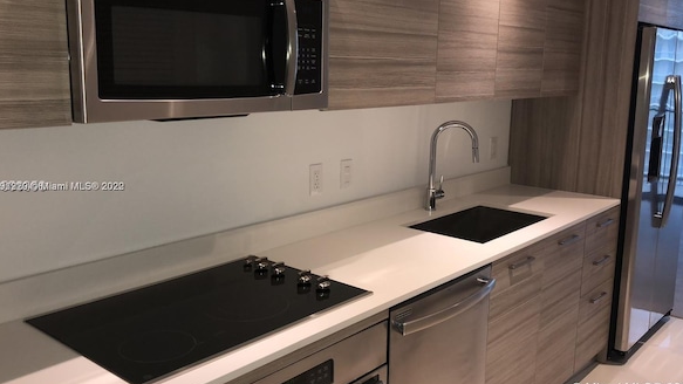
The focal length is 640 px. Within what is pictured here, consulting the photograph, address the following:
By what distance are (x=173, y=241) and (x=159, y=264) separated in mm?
82

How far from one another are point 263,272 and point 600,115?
6.39 ft

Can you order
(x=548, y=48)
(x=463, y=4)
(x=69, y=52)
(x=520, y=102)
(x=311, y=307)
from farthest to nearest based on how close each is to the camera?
(x=520, y=102) → (x=548, y=48) → (x=463, y=4) → (x=311, y=307) → (x=69, y=52)

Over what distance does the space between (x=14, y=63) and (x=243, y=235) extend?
1.01 m

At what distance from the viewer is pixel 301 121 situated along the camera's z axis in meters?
2.20

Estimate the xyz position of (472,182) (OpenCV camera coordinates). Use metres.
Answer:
(0.64, -0.05, 3.08)

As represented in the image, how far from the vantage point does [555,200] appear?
9.80 ft

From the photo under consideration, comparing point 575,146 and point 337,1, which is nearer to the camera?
point 337,1

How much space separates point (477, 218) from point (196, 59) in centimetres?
177

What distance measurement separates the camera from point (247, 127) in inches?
79.8

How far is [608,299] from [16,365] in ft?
8.81

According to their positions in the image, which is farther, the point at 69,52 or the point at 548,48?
the point at 548,48

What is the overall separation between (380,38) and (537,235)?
0.99m

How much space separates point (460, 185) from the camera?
9.82 feet

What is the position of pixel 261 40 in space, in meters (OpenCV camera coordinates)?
(-0.19, -0.36, 1.52)

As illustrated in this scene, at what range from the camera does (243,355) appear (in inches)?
53.8

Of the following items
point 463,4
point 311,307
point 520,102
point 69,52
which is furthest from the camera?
point 520,102

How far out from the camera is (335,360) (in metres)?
1.55

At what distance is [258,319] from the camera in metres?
1.56

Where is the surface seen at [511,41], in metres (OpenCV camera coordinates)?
(0.67, -0.60, 2.51)

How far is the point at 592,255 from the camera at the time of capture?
9.39ft

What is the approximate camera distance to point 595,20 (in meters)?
2.95

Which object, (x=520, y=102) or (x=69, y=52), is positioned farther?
(x=520, y=102)
